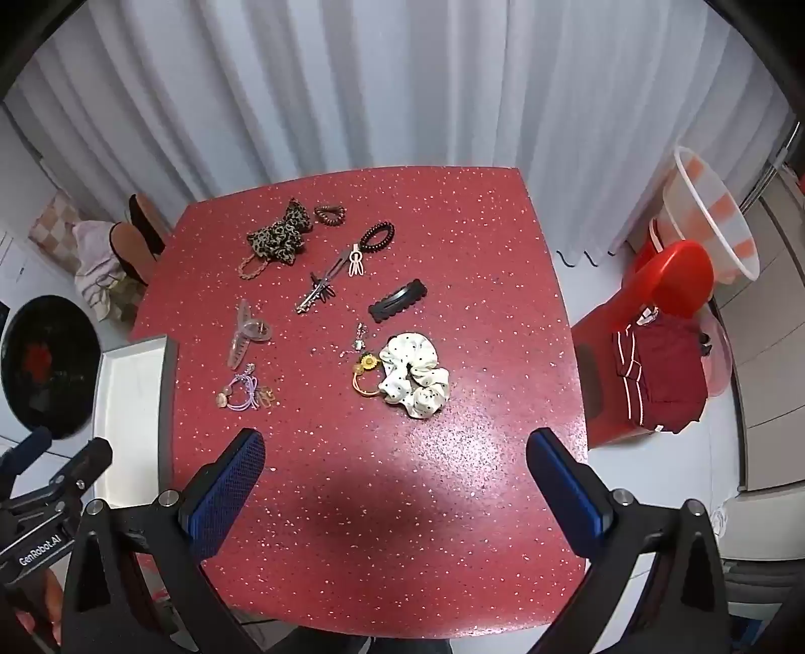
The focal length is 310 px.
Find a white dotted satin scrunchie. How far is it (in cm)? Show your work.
Position in the image: (423, 398)
Opposite edges: (413, 333), (413, 417)
Size in pixels = 417 - 333 = 84 px
Real size ≈ 9.5 cm
Distance from the camera = focal length * real size / size in pixels = 310 * 9.5 / 84 = 35.1 cm
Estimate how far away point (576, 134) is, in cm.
54.4
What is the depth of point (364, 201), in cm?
50.1
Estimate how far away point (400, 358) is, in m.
0.340
